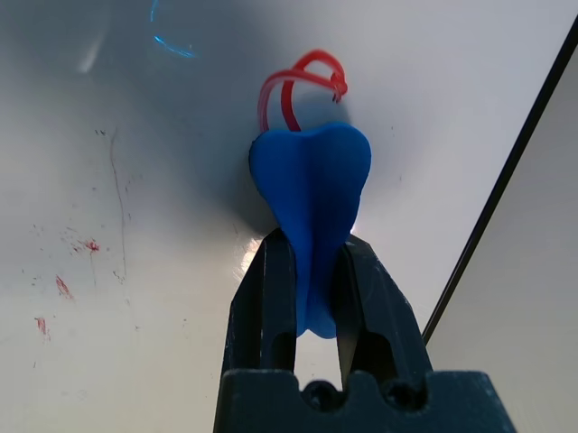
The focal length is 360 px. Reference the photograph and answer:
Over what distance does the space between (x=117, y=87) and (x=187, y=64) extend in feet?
0.071

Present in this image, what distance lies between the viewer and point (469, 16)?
117 millimetres

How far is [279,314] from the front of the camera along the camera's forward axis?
0.268 feet

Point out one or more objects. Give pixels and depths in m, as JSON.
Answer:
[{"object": "red looped scribble", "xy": [302, 76], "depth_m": 0.114}, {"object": "eraser", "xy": [312, 194], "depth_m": 0.105}]

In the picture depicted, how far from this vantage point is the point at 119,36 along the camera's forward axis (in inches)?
3.90

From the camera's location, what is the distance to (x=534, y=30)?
123 mm

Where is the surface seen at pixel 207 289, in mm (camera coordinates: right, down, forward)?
(-31, 29, 142)

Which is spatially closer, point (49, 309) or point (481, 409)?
point (481, 409)

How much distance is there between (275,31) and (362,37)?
0.029m

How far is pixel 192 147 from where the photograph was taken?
0.117m

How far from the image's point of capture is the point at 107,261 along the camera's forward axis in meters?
0.128

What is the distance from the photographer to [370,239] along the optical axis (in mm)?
146

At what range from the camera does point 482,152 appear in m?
0.139

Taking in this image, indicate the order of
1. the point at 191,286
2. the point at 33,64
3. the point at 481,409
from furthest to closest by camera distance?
the point at 191,286 → the point at 33,64 → the point at 481,409

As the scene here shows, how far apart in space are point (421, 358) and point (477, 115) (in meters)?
0.099

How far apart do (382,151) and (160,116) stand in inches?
3.07

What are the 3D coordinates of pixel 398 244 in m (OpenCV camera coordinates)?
(0.048, 0.012, 0.150)
